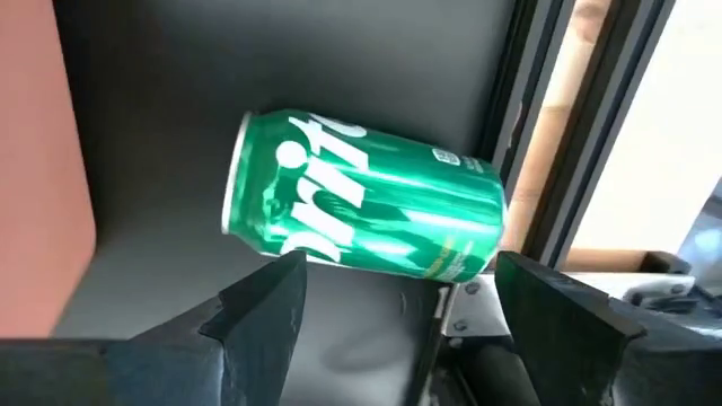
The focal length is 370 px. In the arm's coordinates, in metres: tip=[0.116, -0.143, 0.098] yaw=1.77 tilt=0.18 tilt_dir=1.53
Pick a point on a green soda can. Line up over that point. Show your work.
Green soda can: pixel (344, 192)
Where the gripper would land: (370, 202)
Error right in the image ~ -0.010 m
Error up in the image ~ 0.004 m
Image right, in the arm's axes = (cos(yaw), sin(yaw)) = (cos(1.77), sin(1.77)) = (-0.198, 0.980)
Image up, in the arm's axes = (-sin(yaw), cos(yaw)) = (-0.980, -0.198)
Move = error right * image right + error up * image up = -0.010 * (-0.198, 0.980) + 0.004 * (-0.980, -0.198) = (-0.002, -0.011) m
Goal = tip + move = (0.116, -0.143) + (-0.002, -0.011) = (0.114, -0.154) m
Distance to move = sqrt((-0.002)**2 + (-0.011)**2) = 0.011 m
Lined up before moving (within 0.02 m)? 0.011 < 0.02, so yes
